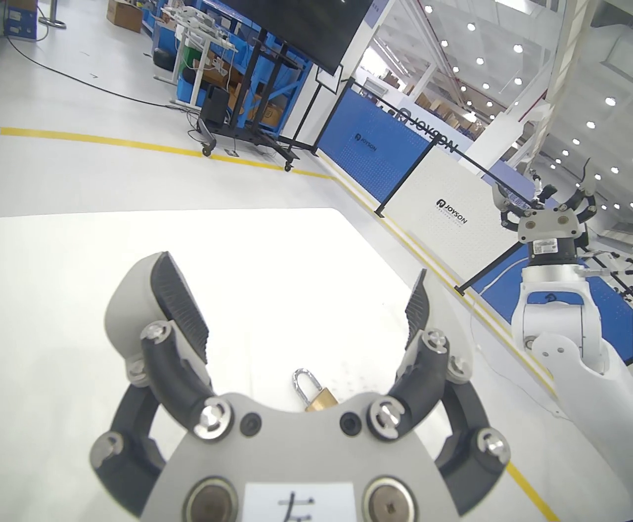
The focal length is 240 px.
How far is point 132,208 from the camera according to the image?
1253 mm

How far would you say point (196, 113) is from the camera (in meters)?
2.542

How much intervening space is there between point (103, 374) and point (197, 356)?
0.702 ft

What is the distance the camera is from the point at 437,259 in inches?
115.40

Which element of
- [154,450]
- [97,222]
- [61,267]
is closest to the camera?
[154,450]

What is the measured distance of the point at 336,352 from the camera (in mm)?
383

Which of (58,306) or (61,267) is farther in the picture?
(61,267)

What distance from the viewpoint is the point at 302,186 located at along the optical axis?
2.623m

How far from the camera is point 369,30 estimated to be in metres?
2.666

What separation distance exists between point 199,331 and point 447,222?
10.436 feet

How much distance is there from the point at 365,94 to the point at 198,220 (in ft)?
11.693

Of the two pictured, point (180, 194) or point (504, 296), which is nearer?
point (180, 194)

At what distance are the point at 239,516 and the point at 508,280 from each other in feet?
10.754

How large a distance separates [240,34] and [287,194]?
229.1cm

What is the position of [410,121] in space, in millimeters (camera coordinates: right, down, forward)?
(1227, -1670, 2761)

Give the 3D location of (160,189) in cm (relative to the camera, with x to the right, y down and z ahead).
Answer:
(-93.2, -45.6, 146.6)

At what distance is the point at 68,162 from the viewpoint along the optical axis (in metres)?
1.220

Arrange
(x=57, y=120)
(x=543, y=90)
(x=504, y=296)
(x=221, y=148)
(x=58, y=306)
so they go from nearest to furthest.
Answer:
(x=58, y=306)
(x=57, y=120)
(x=221, y=148)
(x=504, y=296)
(x=543, y=90)

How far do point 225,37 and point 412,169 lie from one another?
2511 millimetres

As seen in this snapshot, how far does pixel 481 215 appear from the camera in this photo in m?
2.512

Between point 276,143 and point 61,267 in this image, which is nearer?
point 61,267

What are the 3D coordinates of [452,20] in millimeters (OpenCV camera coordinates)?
(2939, -4872, 4314)

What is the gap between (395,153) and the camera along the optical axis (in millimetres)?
2945
